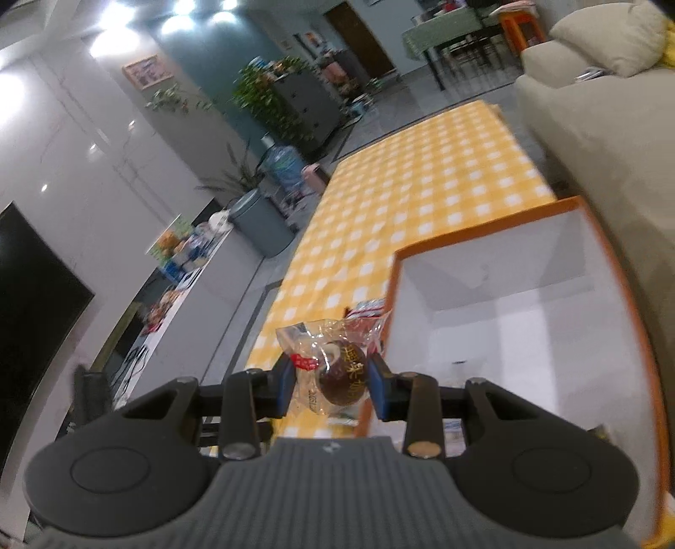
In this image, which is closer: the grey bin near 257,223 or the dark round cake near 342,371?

The dark round cake, I think.

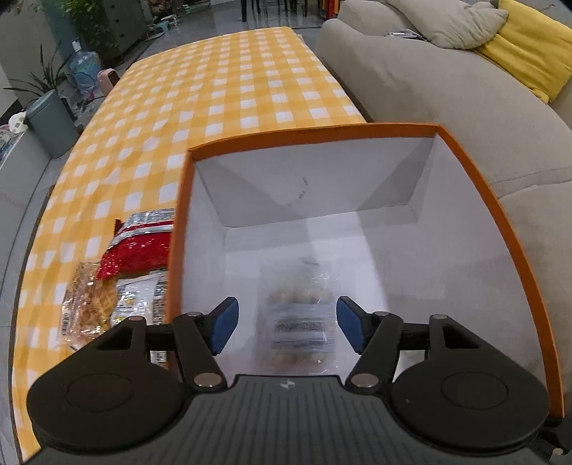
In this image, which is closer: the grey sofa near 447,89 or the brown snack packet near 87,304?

The brown snack packet, I think.

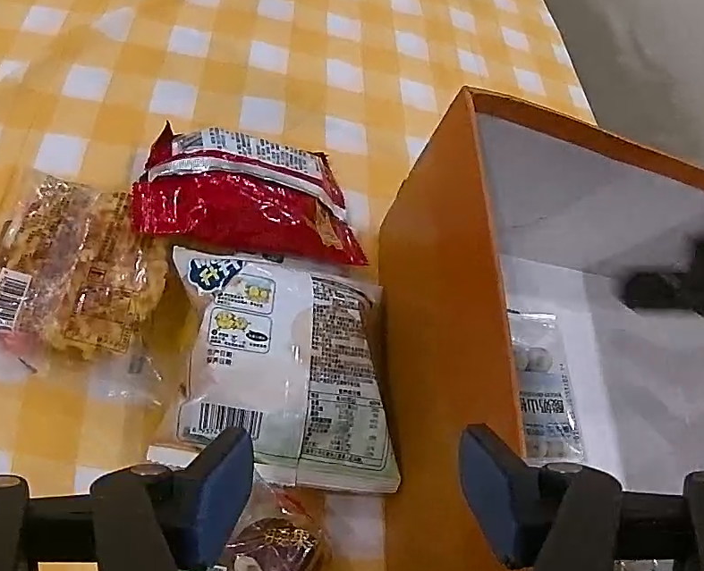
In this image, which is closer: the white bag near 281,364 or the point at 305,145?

The white bag near 281,364, I think.

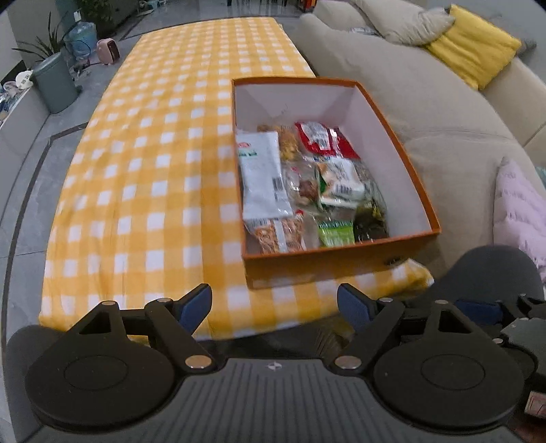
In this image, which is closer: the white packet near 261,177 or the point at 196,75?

The white packet near 261,177, I think.

